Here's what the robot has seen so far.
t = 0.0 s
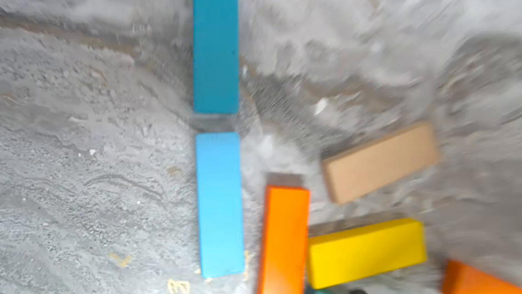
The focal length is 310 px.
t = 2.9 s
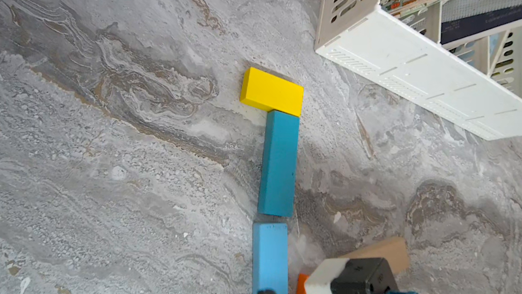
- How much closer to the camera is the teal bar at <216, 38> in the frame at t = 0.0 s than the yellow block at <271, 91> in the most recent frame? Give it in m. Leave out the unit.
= 0.098
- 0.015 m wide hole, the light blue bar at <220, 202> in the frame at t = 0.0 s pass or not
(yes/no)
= No.
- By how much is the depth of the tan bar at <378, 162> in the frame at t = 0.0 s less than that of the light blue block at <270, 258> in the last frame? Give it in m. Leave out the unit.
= 0.045
